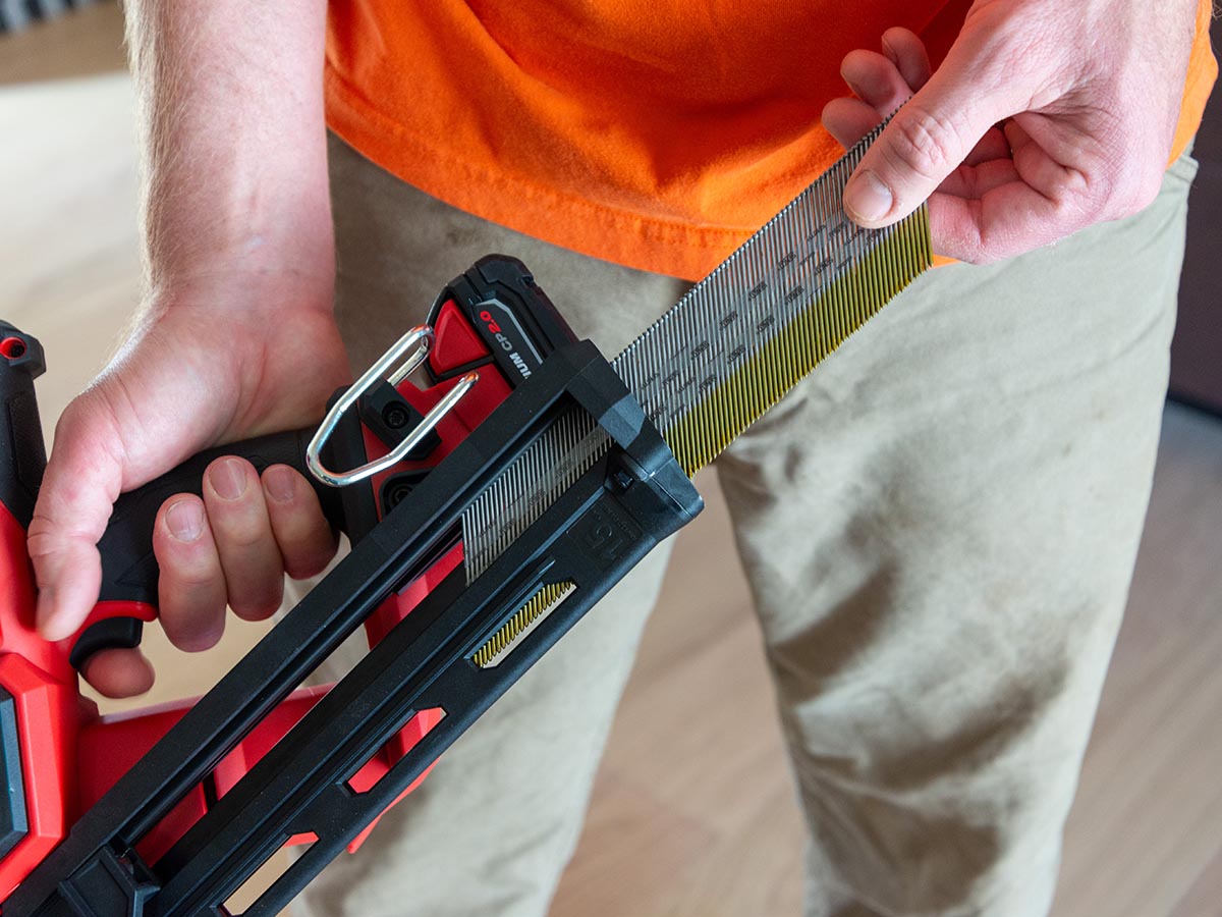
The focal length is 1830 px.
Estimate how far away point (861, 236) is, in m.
0.53
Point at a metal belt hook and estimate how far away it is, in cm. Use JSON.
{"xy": [362, 386], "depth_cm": 51.2}
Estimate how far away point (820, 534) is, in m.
0.70
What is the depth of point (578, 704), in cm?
72.7
